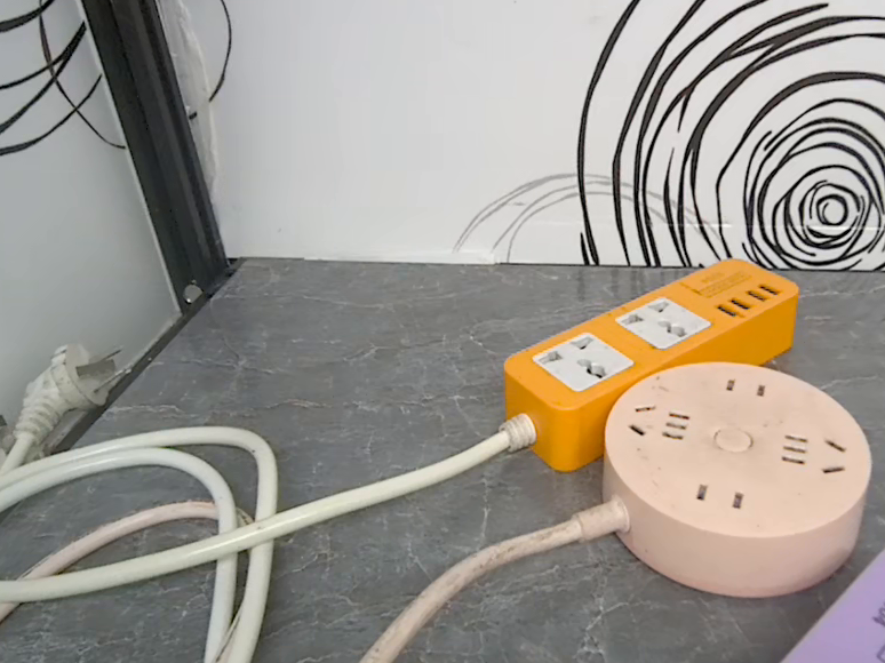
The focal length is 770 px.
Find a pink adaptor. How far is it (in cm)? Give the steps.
Location: (740, 461)
Endpoints: (604, 471), (867, 488)
Apparent size = √((867 - 604)² + (488 - 471)²) = 264 px
Real size ≈ 9.5 cm
Distance = focal length · real size / apparent size = 770 · 9.5 / 264 = 27.7 cm
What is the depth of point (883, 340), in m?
0.405
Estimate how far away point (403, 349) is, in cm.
41.3
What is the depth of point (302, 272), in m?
0.492
